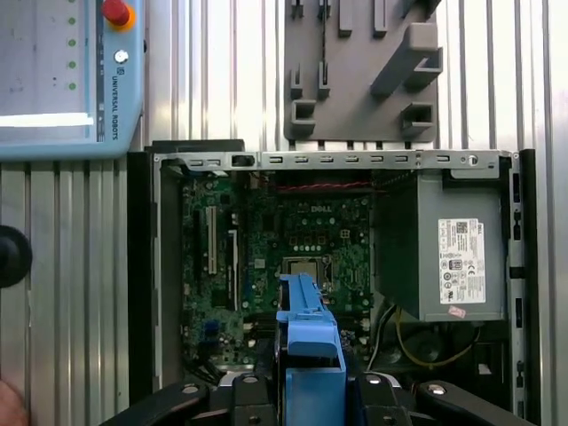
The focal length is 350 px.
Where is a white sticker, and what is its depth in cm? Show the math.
Pixel: (444, 249)
Endpoints: (460, 218), (462, 302)
Apparent size = √((462 - 460)² + (302 - 218)²) = 84 px
Actual size ≈ 7.7 cm
Distance from the camera = focal length · actual size / apparent size = 350 · 7.7 / 84 = 32.1 cm
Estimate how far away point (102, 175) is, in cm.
47.2
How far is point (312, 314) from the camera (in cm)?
15.3
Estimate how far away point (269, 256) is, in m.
0.457
